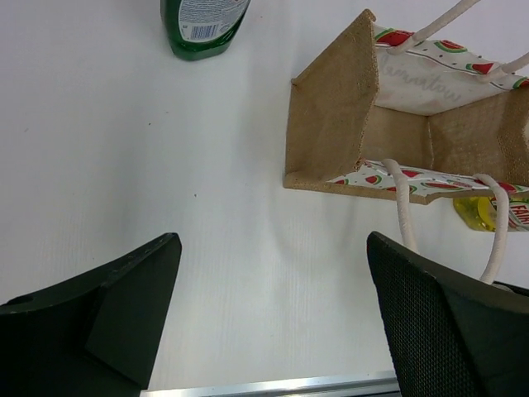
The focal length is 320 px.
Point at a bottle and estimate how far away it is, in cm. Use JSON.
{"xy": [201, 26], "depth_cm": 30.8}
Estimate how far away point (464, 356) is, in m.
0.073
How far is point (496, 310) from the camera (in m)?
0.063
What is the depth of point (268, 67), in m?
0.405
